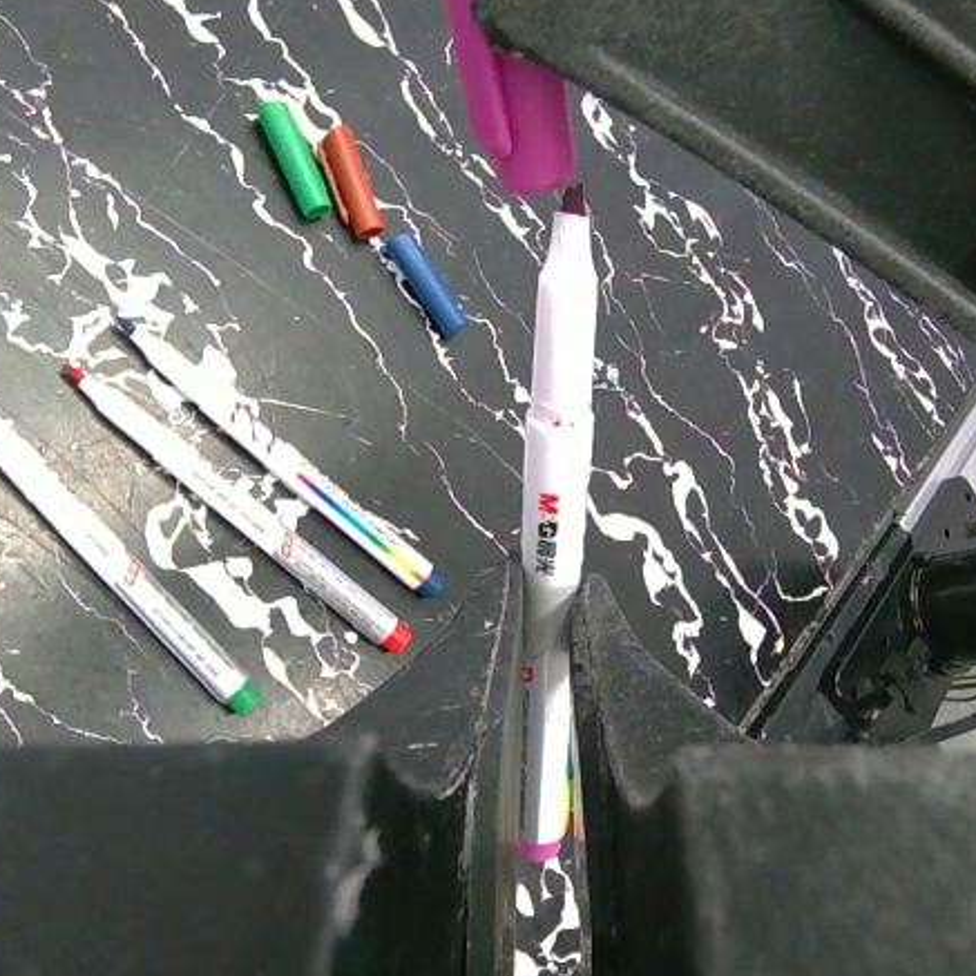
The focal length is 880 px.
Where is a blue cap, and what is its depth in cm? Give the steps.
Pixel: (427, 284)
Edge pixels: (395, 238), (459, 332)
Span in the image = √((459 − 395)² + (332 − 238)²) = 114 px
True span ≈ 4.2 cm
Depth = focal length × true span ÷ span in the image = 880 × 4.2 ÷ 114 = 32.4 cm
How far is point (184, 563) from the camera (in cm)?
26.6
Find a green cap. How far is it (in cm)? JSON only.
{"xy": [244, 700], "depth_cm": 25.9}
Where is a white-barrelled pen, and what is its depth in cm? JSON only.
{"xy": [21, 463], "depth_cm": 24.1}
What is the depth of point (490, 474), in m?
0.341
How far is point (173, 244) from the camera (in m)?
0.288
